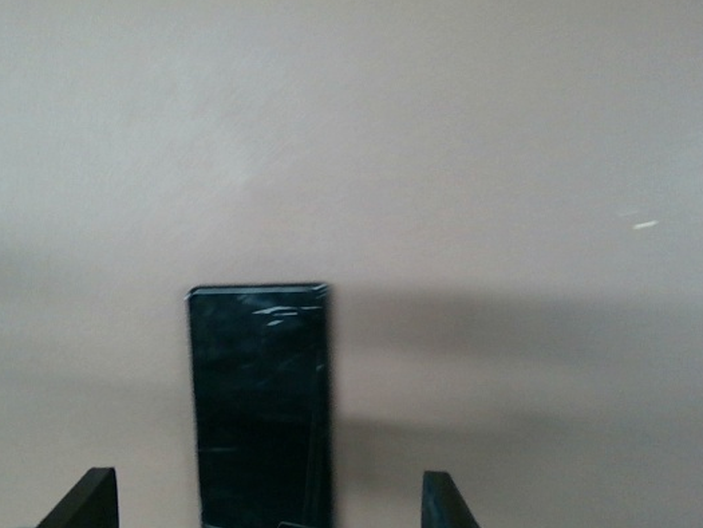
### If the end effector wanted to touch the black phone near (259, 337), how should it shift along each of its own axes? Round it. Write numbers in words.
One centimetre to the left; three centimetres up; eleven centimetres forward.

